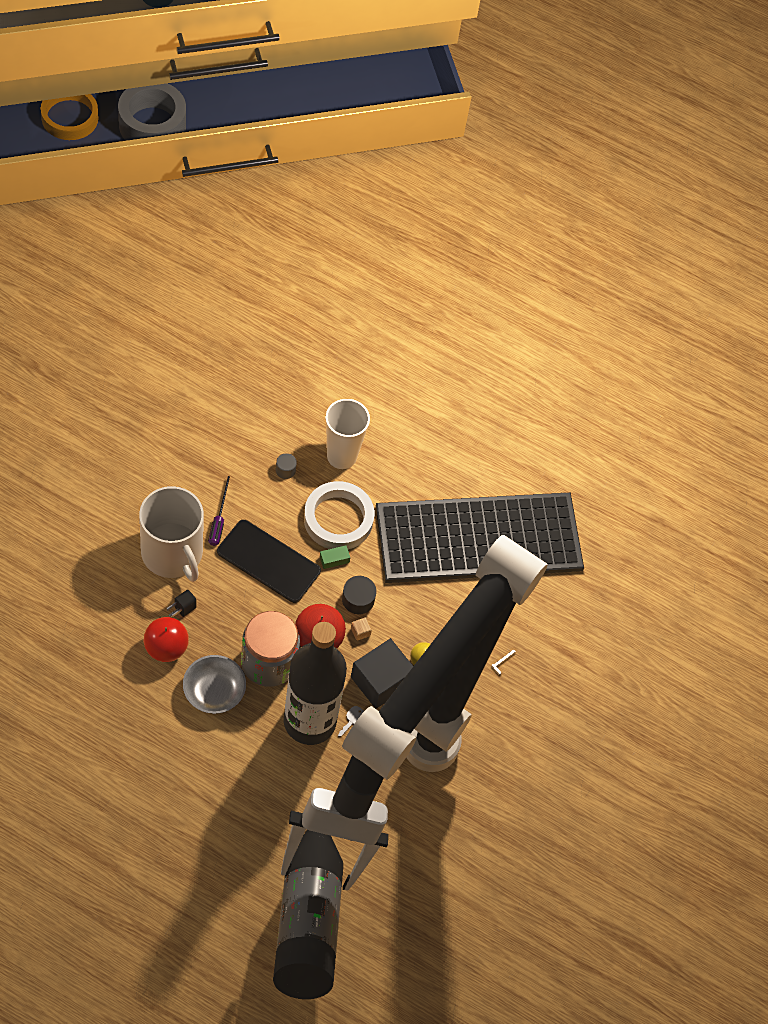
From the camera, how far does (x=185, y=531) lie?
9.221ft

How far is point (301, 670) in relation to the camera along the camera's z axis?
8.202 ft

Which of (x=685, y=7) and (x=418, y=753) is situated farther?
(x=685, y=7)

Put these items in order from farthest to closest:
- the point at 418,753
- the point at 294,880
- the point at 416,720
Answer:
the point at 418,753, the point at 294,880, the point at 416,720

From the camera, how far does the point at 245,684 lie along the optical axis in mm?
2682

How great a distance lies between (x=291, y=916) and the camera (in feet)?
7.885

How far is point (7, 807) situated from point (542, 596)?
83.5cm

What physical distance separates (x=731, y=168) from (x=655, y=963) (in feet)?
4.579

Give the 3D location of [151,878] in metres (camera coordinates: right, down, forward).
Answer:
(-0.315, 0.497, 2.562)

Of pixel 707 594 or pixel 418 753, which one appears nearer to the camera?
pixel 418 753

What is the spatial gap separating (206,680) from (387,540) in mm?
348

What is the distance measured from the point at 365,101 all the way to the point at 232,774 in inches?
47.99

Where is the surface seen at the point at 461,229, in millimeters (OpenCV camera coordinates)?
(128, -467, 3127)

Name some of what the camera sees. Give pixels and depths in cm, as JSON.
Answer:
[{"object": "bottle", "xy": [315, 688], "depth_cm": 250.5}, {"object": "keyboard", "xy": [471, 530], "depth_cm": 284.2}]

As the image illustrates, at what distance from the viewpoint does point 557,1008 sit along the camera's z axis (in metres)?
2.531

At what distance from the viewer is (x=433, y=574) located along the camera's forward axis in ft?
9.202

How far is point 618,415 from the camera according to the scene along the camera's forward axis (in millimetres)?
2984

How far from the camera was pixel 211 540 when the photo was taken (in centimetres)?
279.5
